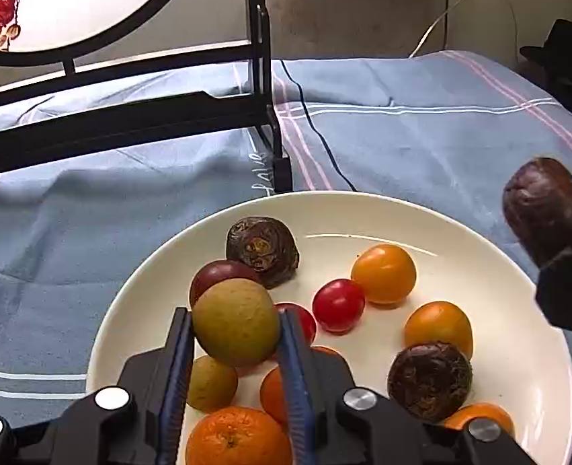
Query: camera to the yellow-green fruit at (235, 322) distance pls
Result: Somewhere near 108 mm.
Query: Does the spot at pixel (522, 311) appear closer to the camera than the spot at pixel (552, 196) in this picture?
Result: no
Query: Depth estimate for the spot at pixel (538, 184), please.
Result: Maybe 87 mm.
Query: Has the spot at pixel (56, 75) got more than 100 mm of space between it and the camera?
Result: yes
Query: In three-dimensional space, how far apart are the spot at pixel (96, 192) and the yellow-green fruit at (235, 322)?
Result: It comes to 291 mm.
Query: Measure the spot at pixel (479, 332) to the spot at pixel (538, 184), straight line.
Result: My estimate is 172 mm.
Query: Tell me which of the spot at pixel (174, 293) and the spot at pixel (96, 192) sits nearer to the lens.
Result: That's the spot at pixel (174, 293).
